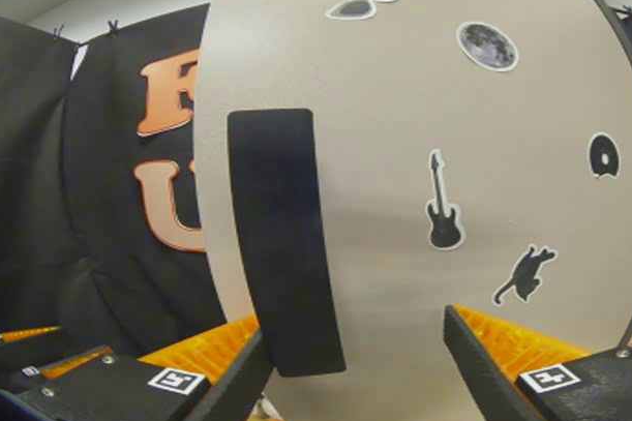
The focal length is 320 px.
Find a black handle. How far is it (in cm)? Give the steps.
Position in the image: (281, 241)
Edges: (240, 248), (324, 237)
Span in pixels = √((324 − 240)² + (248 − 237)²) = 85 px
Real span ≈ 3.3 cm
Depth = focal length × real span ÷ span in pixels = 320 × 3.3 ÷ 85 = 12.4 cm
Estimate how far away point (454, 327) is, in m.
0.131
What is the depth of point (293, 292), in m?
0.119
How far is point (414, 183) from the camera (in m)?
0.162
